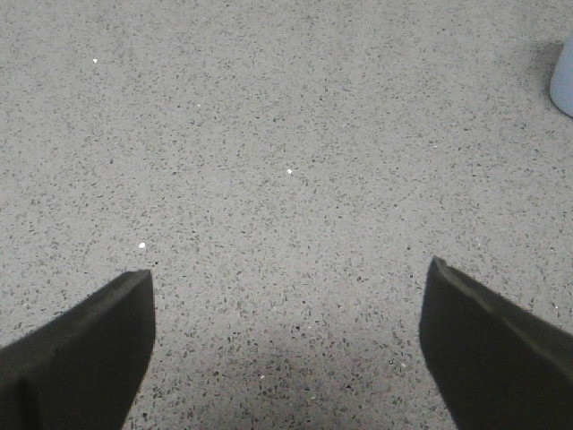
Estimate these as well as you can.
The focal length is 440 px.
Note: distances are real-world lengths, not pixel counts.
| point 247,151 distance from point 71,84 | 0.165 m |
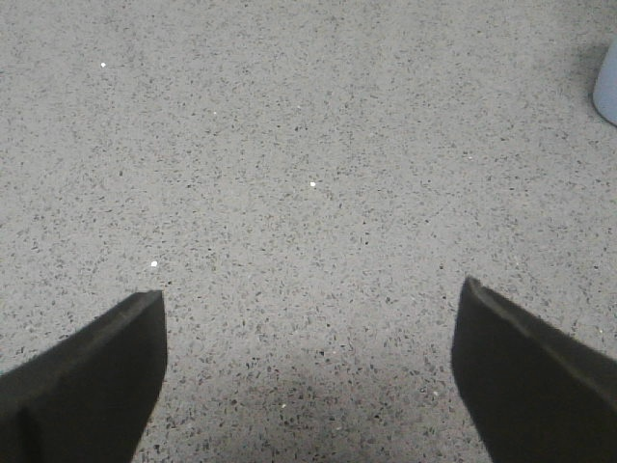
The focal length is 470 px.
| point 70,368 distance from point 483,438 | 0.078 m |
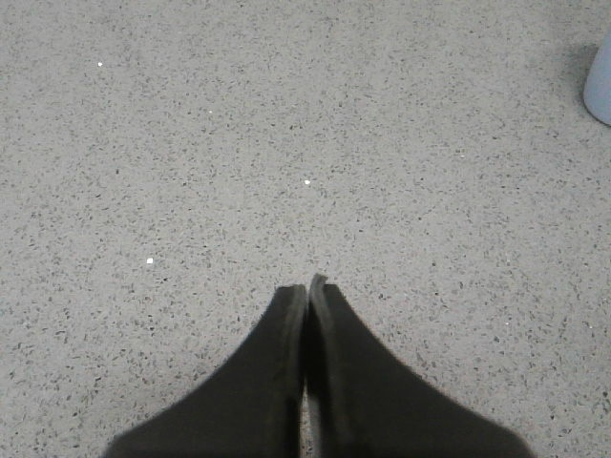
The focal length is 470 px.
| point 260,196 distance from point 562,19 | 0.321 m |
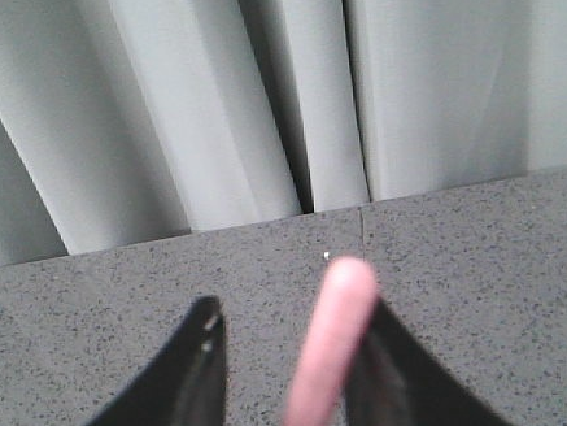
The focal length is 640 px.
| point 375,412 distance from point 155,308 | 0.354 m |
